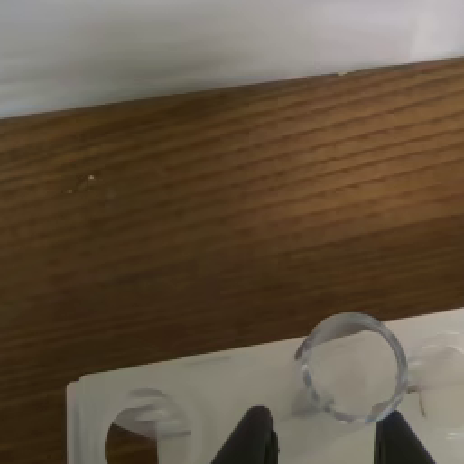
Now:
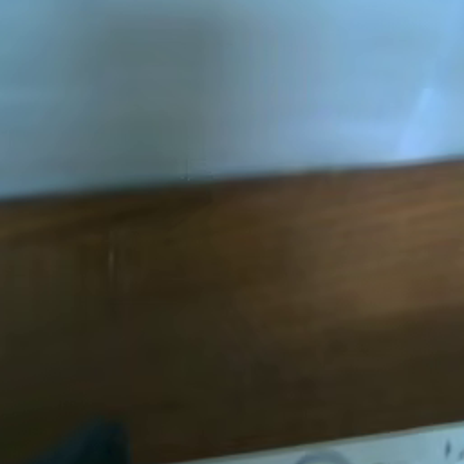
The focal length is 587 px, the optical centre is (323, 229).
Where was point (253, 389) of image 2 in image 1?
[261, 310]
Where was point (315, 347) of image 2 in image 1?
[329, 261]
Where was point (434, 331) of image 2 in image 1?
out of view
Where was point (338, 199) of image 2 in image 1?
[347, 101]
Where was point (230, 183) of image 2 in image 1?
[223, 90]
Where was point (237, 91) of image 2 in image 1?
out of view
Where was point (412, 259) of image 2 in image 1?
[436, 160]
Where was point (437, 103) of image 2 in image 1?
out of view
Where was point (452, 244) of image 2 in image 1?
out of view
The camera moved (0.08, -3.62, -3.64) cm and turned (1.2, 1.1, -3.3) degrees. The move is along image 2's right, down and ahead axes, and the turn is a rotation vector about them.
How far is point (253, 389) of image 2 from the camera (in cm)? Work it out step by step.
In image 1: (261, 310)
Lens distortion: small
With the camera's turn undone = (261, 310) rotated by (-1.2, -1.1, 3.3) degrees = (244, 319)
Parallax in y = 319 − 389 = -70 px
Pixels from centre = 319 − 229 = 90 px
Depth = (focal length × move down − pixels from centre × move ahead) / parallax = (587 × (-3.62) − 90 × (-3.64)) / (-70) = (-2124.94 − (-327.6)) / (-70) = -1797.34 / (-70) = 25.7 cm
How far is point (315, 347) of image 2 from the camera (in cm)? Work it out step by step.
In image 1: (329, 261)
Lens distortion: small
With the camera's turn undone = (329, 261) rotated by (-1.2, -1.1, 3.3) degrees = (316, 273)
Parallax in y = 273 − 347 = -74 px
Pixels from centre = 273 − 229 = 44 px
Depth = (focal length × move down − pixels from centre × move ahead) / parallax = (587 × (-3.62) − 44 × (-3.64)) / (-74) = (-2124.94 − (-160.16)) / (-74) = -1964.78 / (-74) = 26.6 cm
